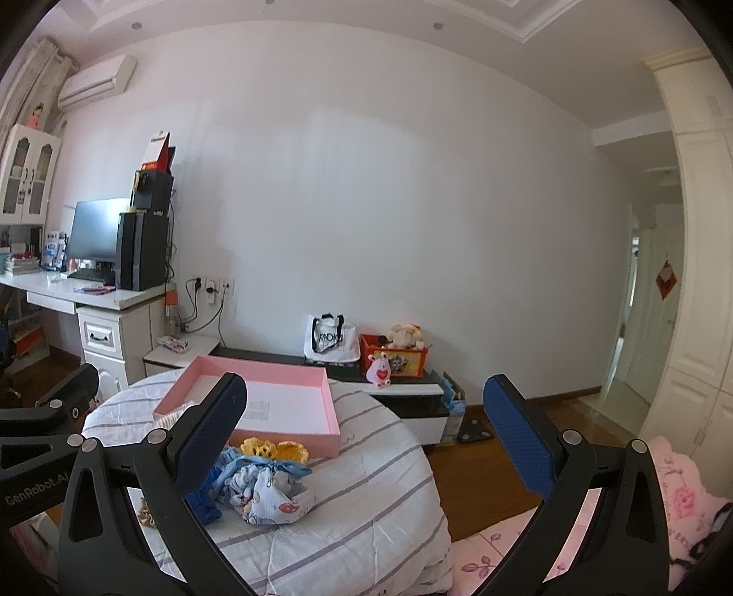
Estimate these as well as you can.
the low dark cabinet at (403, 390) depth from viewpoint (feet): 4.5
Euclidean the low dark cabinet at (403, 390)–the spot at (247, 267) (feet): 3.5
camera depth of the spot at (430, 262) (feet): 5.4
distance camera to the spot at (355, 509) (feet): 0.9
